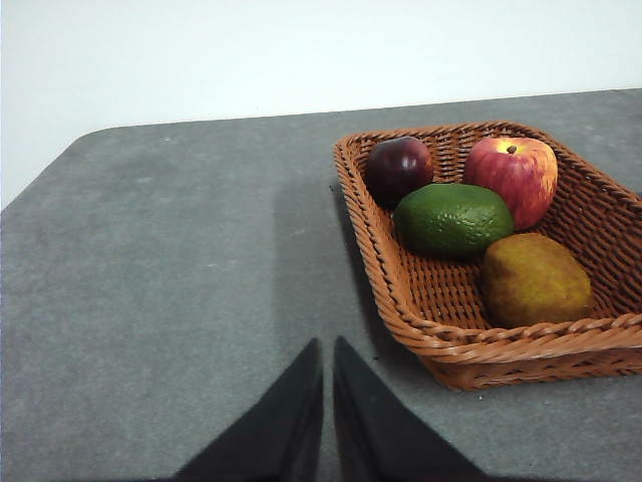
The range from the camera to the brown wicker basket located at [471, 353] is 20 centimetres.
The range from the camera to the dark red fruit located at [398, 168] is 39 centimetres.
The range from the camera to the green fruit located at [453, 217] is 32 centimetres.
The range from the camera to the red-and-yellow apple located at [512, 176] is 34 centimetres.
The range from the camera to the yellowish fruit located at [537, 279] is 25 centimetres.
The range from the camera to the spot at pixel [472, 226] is 31 centimetres.
